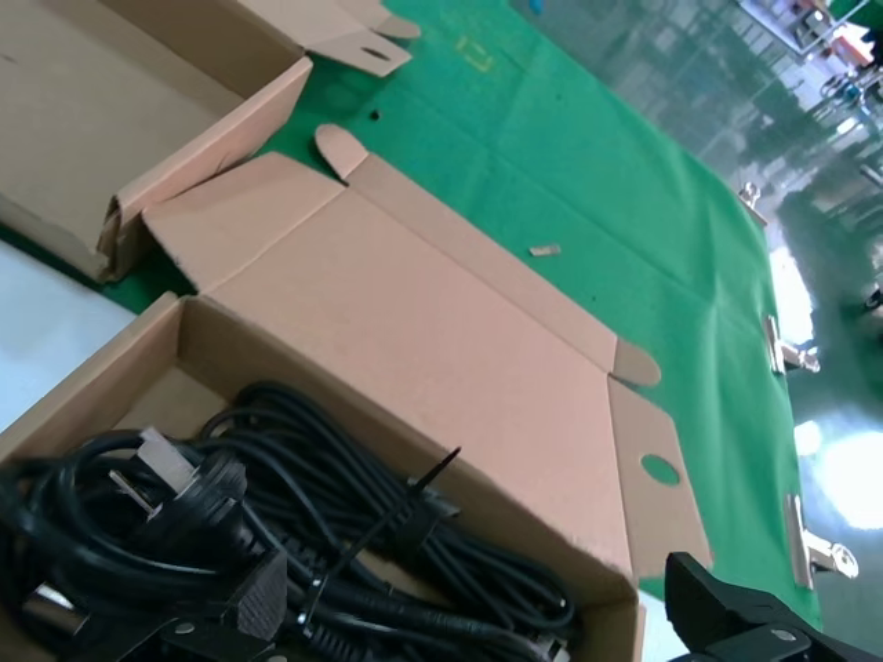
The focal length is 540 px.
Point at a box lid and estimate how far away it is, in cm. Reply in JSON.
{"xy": [375, 282], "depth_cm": 30.3}
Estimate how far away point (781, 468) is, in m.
0.466
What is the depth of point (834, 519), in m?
2.052
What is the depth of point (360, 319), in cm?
26.9
